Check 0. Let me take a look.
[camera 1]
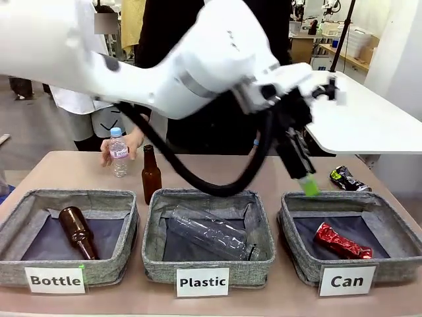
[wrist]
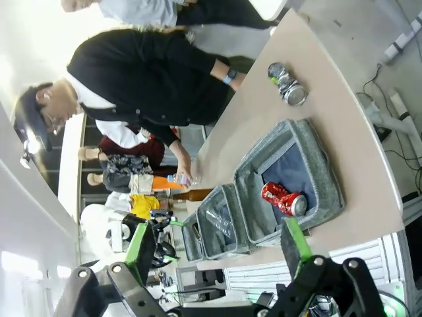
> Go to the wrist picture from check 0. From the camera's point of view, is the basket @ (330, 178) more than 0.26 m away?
yes
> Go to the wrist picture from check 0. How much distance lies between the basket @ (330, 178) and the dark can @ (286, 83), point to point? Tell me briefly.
Approximately 0.246 m.
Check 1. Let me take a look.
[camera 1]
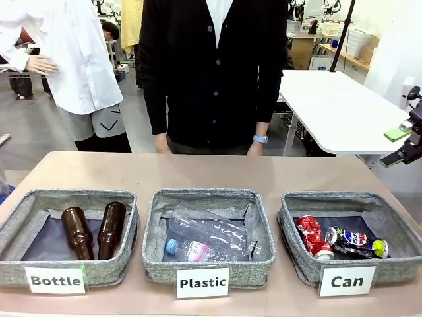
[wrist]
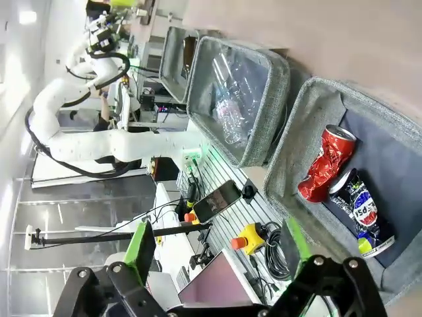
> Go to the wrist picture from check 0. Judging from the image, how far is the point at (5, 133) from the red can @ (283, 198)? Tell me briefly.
About 2.844 m, straight-line.
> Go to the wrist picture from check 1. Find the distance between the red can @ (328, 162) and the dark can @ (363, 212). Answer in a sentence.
They're about 0.097 m apart.
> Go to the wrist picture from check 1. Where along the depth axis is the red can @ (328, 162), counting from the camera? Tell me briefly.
Depth: 0.334 m.
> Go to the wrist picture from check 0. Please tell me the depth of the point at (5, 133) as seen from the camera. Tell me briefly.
Maybe 1.918 m.
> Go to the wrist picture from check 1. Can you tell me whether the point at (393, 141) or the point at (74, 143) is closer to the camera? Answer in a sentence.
The nearer one is the point at (393, 141).
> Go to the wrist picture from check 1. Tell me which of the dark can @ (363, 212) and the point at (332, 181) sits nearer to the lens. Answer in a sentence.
That would be the dark can @ (363, 212).
